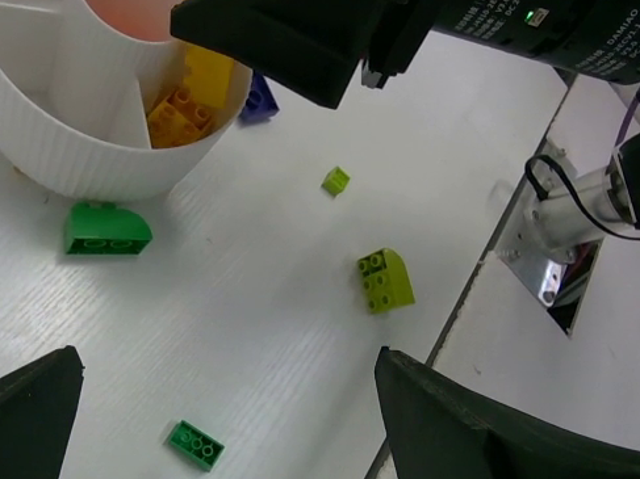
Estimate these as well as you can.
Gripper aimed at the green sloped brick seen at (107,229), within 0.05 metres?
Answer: nope
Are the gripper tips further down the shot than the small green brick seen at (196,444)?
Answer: nope
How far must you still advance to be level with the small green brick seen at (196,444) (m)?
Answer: 0.055 metres
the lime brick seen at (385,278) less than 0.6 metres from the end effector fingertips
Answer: yep
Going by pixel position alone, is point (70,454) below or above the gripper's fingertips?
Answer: below
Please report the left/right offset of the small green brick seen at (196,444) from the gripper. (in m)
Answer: 0.026 metres to the left
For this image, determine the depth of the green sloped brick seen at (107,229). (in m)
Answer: 0.303 metres
